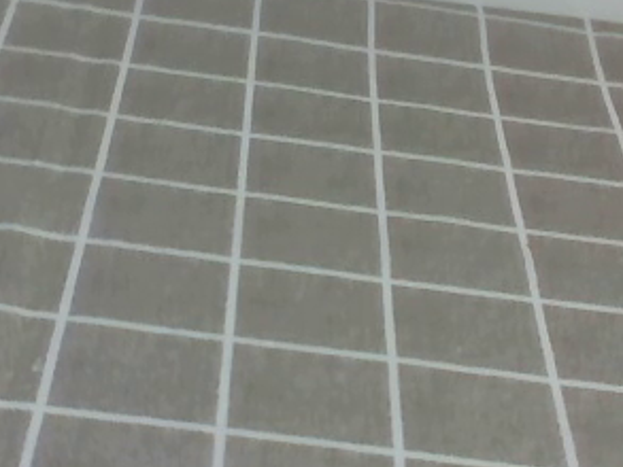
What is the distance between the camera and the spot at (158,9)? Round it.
Roughly 53 cm.
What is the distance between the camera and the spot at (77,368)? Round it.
Roughly 35 cm.
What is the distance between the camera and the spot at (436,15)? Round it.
Roughly 56 cm.
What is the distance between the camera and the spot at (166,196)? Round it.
Roughly 42 cm.
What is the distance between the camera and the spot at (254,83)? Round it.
Roughly 49 cm.
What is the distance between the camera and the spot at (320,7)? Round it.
Roughly 55 cm.
